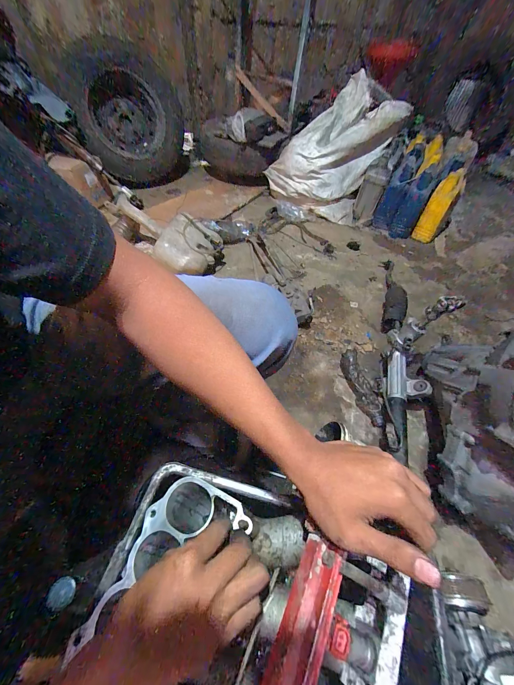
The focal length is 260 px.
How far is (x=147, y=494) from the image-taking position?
34.1 centimetres

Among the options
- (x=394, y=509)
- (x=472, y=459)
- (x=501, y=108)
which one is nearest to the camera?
(x=394, y=509)

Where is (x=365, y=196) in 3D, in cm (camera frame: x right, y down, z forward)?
(55.6, -75.2, 134.1)

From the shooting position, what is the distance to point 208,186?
141.5 cm

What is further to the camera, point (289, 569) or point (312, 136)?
point (312, 136)

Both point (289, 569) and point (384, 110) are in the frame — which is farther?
point (384, 110)

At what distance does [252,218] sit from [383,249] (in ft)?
2.29

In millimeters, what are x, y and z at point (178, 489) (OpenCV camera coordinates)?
(-99, 185, 329)

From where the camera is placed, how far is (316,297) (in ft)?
3.34

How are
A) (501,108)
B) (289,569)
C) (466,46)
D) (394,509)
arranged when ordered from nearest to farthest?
1. (394,509)
2. (289,569)
3. (466,46)
4. (501,108)

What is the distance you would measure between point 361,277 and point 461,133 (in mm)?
1251

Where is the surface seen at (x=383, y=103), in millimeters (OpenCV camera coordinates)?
(595, -1129, 1230)

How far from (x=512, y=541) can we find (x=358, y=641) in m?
0.46

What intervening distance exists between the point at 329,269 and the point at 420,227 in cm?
61.0

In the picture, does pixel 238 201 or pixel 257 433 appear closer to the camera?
pixel 257 433

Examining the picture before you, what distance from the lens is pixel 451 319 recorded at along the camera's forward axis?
985mm

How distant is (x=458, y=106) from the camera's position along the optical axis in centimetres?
134.0

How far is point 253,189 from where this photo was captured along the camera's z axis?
1.43m

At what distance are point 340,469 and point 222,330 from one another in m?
0.17

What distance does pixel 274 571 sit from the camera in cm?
29.7

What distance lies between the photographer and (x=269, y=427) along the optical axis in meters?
0.26

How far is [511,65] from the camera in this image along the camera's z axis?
1.26 m

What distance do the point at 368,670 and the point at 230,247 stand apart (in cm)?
122.1
